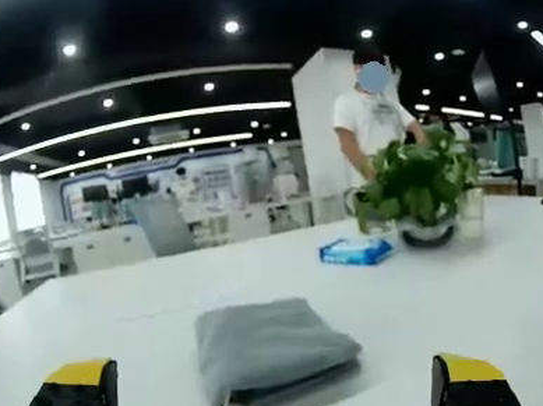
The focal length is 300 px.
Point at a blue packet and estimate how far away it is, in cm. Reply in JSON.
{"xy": [356, 250], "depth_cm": 70.2}
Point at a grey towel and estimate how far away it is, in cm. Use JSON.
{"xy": [272, 350], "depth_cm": 30.9}
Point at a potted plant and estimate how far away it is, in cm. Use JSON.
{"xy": [420, 190], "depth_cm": 63.6}
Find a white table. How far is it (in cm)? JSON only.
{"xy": [496, 296], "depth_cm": 38.6}
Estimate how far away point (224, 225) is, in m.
3.023
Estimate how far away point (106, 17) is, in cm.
206.7
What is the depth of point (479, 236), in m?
0.734
